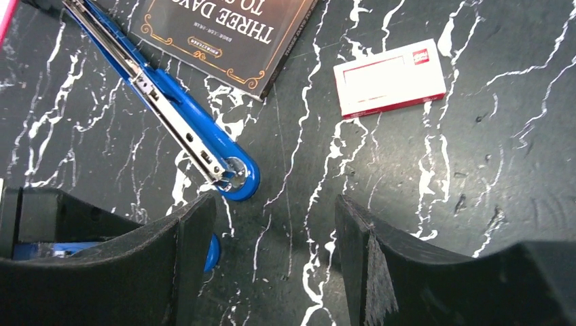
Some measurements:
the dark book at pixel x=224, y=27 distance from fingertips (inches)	7.0
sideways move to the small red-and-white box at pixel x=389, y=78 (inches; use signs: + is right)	3.1
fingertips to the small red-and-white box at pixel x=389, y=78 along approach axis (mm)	93
